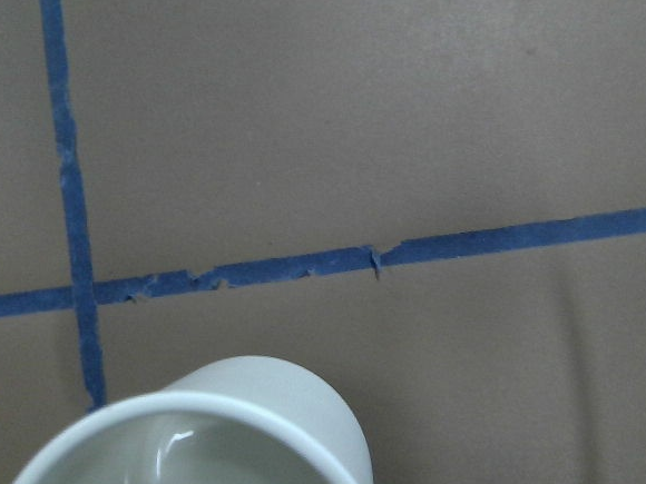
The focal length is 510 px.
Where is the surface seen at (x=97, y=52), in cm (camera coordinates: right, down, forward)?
(-9.6, -8.1, 22.1)

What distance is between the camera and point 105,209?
0.217m

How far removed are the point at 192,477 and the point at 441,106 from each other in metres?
0.175

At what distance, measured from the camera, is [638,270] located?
0.200m

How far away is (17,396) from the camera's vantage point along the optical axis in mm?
215

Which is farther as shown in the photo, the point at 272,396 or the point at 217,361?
the point at 217,361

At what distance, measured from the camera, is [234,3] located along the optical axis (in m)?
0.217

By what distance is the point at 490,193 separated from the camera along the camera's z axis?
206 millimetres

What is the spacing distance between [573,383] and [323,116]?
14.5 cm

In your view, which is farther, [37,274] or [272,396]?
[37,274]

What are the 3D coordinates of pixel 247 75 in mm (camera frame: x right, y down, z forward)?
(-31, -70, 215)

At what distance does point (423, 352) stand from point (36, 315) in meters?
0.161

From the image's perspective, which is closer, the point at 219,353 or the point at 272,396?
the point at 272,396

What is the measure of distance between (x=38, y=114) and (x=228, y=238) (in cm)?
9.9

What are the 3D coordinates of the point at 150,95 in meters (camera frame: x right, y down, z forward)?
(-0.073, -0.062, 0.218)

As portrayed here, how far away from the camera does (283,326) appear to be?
0.208m

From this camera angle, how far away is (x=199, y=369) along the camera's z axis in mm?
208

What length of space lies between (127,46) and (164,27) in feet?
0.058

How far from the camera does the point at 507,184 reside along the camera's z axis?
205mm

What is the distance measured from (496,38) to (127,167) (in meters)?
0.161

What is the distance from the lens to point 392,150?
0.685 ft
